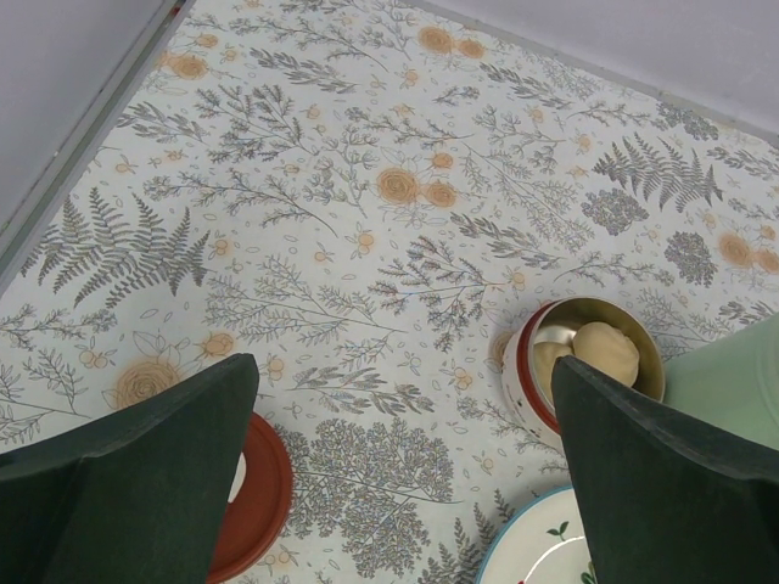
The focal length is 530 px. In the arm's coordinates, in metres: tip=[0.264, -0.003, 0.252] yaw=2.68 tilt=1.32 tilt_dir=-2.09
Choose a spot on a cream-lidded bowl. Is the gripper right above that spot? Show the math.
Cream-lidded bowl: pixel (559, 319)
Spot straight below the gripper: (337, 469)
Offset right in the picture ~ 0.164 m
Offset up in the picture ~ 0.113 m
Picture right, in the arm's axes = (cos(yaw), sin(yaw)) = (cos(2.68), sin(2.68)) = (-0.895, 0.445)
Picture up, in the arm's axes = (-sin(yaw), cos(yaw)) = (-0.445, -0.895)
Move = offset right * picture right + offset up * picture up = 0.164 * (-0.895, 0.445) + 0.113 * (-0.445, -0.895) = (-0.197, -0.028) m
Goal = tip + move = (0.264, -0.003) + (-0.197, -0.028) = (0.067, -0.031) m
Length of the move = sqrt((-0.197)**2 + (-0.028)**2) = 0.199 m
Lined up (within 0.02 m)? 0.199 >= 0.02, so no
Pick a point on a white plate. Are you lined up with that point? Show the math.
White plate: pixel (537, 554)
Spot straight below the gripper: (337, 469)
Offset right in the picture ~ 0.143 m
Offset up in the picture ~ -0.055 m
Picture right, in the arm's axes = (cos(yaw), sin(yaw)) = (cos(2.68), sin(2.68)) = (-0.895, 0.445)
Picture up, in the arm's axes = (-sin(yaw), cos(yaw)) = (-0.445, -0.895)
Move = offset right * picture right + offset up * picture up = 0.143 * (-0.895, 0.445) + (-0.055) * (-0.445, -0.895) = (-0.104, 0.113) m
Goal = tip + move = (0.264, -0.003) + (-0.104, 0.113) = (0.160, 0.110) m
Length of the move = sqrt((-0.104)**2 + 0.113**2) = 0.154 m
Lined up (within 0.02 m)? 0.154 >= 0.02, so no
